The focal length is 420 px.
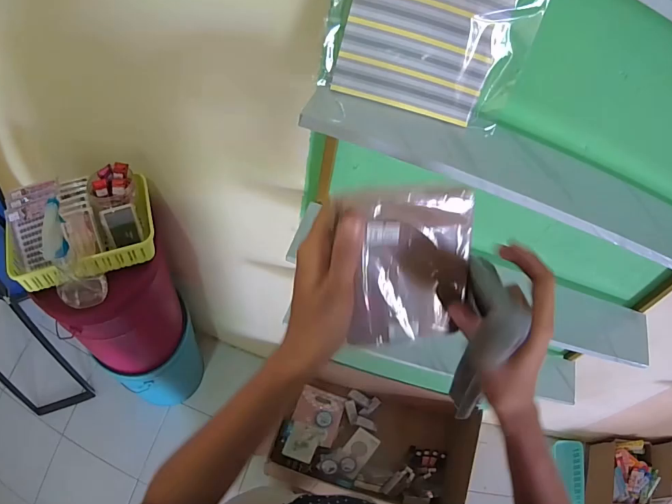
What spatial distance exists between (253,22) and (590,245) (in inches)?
22.22

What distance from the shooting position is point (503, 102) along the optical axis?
1.290ft

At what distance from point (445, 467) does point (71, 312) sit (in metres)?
1.115

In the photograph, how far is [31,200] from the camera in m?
0.605

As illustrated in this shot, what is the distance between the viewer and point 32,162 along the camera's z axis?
80.0 centimetres

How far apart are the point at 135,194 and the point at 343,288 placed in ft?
1.728

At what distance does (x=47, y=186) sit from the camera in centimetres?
62.0

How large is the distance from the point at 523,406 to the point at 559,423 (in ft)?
3.806

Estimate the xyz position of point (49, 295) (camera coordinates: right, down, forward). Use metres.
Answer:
(-0.519, 0.090, 0.633)

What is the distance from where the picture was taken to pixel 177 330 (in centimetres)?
95.9

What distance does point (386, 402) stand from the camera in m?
1.284

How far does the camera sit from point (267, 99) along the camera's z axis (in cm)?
51.1

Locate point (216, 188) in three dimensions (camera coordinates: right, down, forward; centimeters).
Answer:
(-21.0, -10.9, 71.5)

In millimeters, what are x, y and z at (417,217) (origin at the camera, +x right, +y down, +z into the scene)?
(53, -22, 271)

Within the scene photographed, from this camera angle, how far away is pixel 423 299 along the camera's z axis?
30.1cm

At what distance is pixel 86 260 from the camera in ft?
1.992
